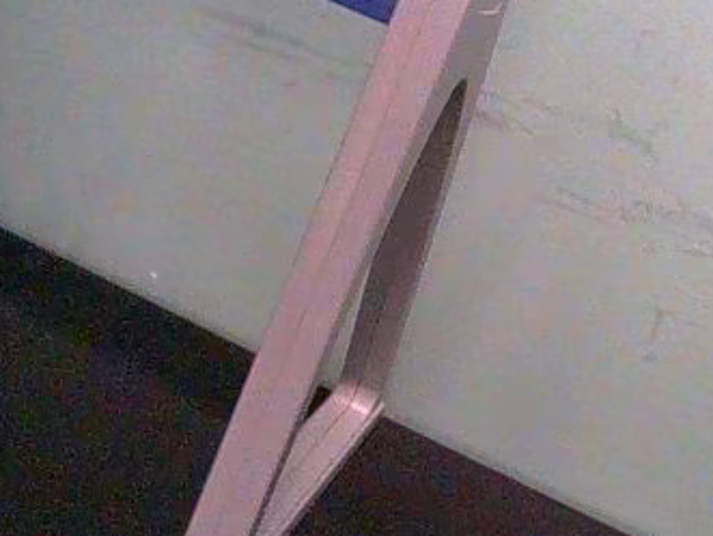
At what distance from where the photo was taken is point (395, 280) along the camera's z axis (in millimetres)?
380

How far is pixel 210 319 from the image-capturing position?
47.7 centimetres

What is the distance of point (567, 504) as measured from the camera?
42.1 cm

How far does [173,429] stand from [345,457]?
0.256 feet

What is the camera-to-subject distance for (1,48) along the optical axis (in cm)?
47.8

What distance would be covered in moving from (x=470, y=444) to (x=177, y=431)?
0.151 m

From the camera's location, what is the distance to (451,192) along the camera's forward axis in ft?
1.332

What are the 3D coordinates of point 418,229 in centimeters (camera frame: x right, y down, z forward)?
(2.7, -1.6, 35.6)

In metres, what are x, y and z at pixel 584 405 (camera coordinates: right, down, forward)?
(0.113, 0.068, 0.410)

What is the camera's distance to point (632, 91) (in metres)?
0.366

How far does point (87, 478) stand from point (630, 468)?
253 mm

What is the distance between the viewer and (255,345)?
18.59 inches

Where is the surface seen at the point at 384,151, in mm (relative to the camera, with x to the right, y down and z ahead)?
(9, -35, 263)

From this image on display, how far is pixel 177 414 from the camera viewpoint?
15.48 inches

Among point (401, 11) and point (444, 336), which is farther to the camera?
point (444, 336)

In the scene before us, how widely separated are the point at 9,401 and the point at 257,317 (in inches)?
5.52

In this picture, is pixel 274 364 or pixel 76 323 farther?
pixel 76 323

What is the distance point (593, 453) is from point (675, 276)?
100 mm

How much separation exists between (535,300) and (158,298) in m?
0.212

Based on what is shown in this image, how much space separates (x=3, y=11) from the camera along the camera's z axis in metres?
0.471
